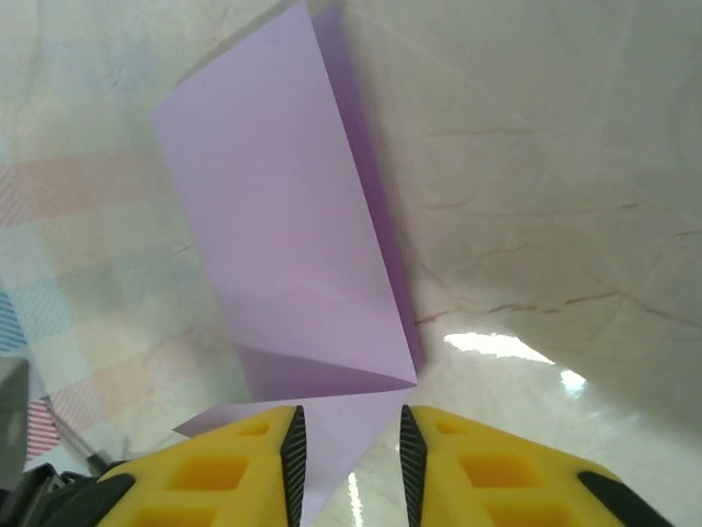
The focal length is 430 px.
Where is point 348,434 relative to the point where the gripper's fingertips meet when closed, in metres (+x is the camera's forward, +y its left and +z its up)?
(0.061, 0.001, -0.025)

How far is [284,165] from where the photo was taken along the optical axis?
0.434ft

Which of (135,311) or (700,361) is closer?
(700,361)

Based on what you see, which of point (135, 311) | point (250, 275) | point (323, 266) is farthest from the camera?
point (135, 311)

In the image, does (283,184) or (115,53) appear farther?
(115,53)

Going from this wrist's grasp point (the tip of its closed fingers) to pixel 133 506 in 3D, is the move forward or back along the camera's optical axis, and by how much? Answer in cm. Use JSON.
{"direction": "back", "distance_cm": 3.7}

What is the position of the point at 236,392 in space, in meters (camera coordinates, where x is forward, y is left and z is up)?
(0.210, 0.053, -0.062)

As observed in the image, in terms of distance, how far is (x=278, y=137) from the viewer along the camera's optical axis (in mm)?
130

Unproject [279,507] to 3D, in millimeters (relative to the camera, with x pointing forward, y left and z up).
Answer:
(69, 11, -39)

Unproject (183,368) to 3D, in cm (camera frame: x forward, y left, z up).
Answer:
(24.4, 9.2, -5.9)

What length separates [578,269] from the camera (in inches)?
3.47

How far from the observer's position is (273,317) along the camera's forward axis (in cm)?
16.2

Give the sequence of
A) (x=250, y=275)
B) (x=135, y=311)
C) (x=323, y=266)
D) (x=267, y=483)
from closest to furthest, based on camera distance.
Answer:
(x=267, y=483)
(x=323, y=266)
(x=250, y=275)
(x=135, y=311)

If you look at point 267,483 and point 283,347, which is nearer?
point 267,483

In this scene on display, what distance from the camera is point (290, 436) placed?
7.8 centimetres

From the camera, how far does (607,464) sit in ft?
0.32

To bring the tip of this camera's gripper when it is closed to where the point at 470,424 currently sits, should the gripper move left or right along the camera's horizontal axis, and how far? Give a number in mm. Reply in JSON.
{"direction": "right", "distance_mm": 21}

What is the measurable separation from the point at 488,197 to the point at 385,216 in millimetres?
30

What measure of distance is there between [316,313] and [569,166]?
3.47 inches

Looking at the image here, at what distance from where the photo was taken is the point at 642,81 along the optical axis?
2.83 inches

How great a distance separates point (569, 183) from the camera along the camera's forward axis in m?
0.08

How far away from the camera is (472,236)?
0.10m

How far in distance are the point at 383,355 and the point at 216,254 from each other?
8.4 centimetres

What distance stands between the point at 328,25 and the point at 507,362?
9.6cm

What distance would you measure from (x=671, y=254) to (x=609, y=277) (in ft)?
0.04

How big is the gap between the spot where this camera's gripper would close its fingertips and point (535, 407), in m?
0.05

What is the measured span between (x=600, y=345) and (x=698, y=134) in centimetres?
4.3
